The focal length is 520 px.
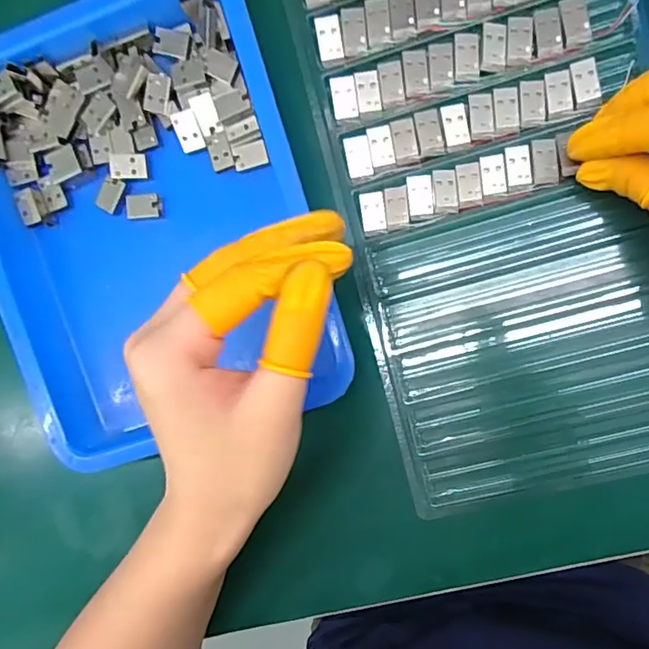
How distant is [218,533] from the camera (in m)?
0.215

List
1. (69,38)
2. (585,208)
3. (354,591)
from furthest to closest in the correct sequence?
(69,38), (354,591), (585,208)

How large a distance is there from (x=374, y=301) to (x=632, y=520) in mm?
178

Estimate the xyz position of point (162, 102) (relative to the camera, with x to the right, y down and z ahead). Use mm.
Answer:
(-75, -107, 308)

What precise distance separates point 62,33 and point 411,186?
0.188m

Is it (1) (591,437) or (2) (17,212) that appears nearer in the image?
(1) (591,437)

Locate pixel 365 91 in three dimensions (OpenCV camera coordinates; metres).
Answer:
(0.025, -0.111, 0.280)

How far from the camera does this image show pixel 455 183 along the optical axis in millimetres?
264

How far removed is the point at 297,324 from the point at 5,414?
28.2cm

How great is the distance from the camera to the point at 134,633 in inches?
9.77

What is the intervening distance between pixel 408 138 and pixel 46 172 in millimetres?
195

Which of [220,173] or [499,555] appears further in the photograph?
[220,173]

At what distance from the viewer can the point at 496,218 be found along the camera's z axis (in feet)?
0.858

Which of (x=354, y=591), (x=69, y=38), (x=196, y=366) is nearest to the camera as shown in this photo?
(x=196, y=366)

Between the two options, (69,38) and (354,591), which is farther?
(69,38)

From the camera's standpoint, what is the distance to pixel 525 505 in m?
0.257

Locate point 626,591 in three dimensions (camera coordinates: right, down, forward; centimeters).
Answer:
(23.5, 20.8, 34.1)

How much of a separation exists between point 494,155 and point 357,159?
0.223 ft

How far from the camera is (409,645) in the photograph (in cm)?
33.5

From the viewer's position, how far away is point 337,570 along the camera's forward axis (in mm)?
288

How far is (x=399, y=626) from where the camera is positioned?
36.3 cm

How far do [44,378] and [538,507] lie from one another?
10.77 inches

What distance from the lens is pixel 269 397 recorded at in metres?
0.200
